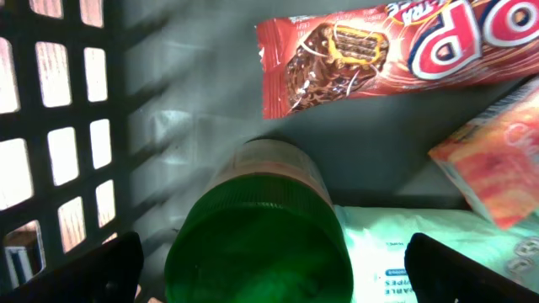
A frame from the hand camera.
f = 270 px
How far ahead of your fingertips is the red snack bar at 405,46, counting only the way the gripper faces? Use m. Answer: Roughly 0.069 m.
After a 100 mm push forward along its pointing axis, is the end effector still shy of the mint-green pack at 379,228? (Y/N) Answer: N.
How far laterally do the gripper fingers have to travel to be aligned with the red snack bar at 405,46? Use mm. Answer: My estimate is 65 mm to the right.
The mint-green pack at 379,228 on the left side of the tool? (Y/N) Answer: N.
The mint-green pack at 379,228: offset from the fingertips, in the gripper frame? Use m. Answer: Go 0.063 m to the right, 0.037 m down and 0.052 m forward.
